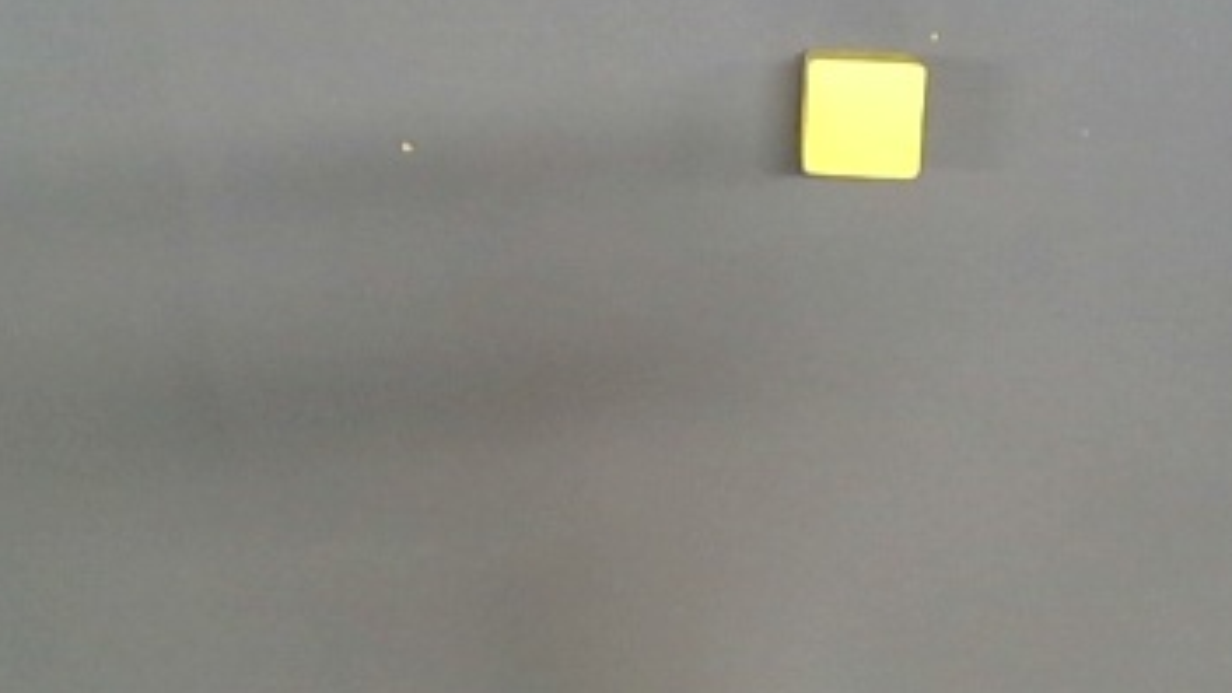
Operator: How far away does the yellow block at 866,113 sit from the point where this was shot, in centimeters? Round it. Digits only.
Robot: 58
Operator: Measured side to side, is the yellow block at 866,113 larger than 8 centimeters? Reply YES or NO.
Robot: NO.
